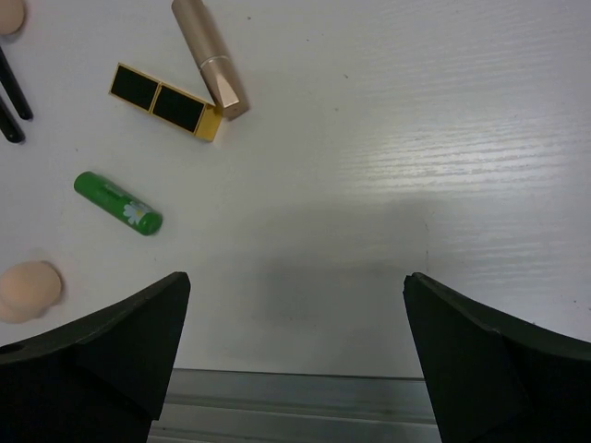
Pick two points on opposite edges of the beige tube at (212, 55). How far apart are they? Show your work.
True size ≈ 2.0 cm
Edge pixels: (196, 62), (226, 49)
Size in the image = √((226 − 196)² + (62 − 49)²) = 33 px
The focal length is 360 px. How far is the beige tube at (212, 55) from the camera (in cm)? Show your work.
Depth = focal length × true size / size in the image = 360 × 2.0 / 33 = 21.8 cm
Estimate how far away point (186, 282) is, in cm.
14.7
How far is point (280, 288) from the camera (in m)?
0.242
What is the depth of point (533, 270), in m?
0.198
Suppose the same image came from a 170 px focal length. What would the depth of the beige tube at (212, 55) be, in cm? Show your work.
Depth = focal length × true size / size in the image = 170 × 2.0 / 33 = 10.3 cm
